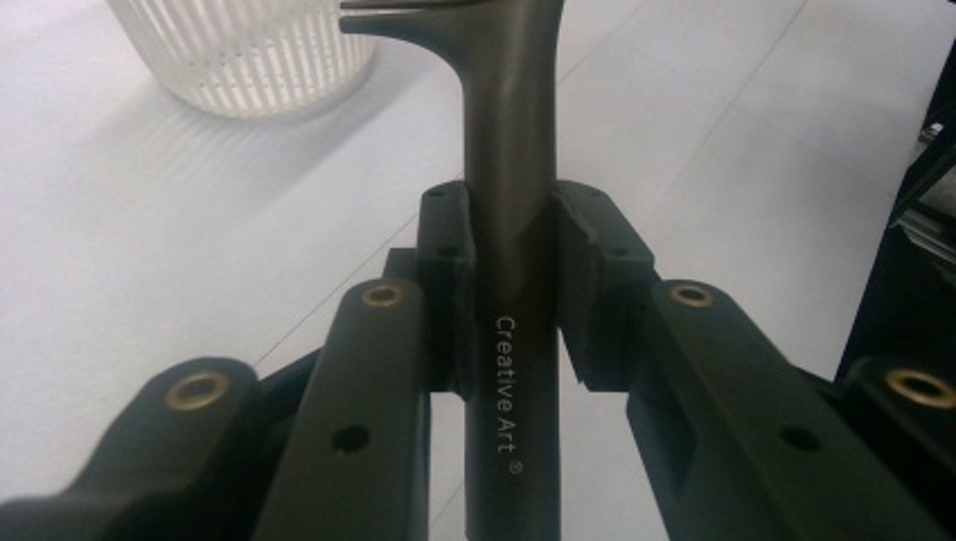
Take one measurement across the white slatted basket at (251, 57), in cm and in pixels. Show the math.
True size ≈ 10.7 cm
Edges: (145, 58), (370, 58)
Apparent size = 370 - 145 = 225 px
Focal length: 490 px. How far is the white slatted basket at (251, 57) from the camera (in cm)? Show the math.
Depth = focal length × true size / apparent size = 490 × 10.7 / 225 = 23.3 cm
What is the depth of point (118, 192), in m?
0.225
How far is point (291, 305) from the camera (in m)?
0.208
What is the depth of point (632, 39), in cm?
32.6
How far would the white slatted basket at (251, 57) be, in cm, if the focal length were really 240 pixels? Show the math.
Depth = focal length × true size / apparent size = 240 × 10.7 / 225 = 11.4 cm
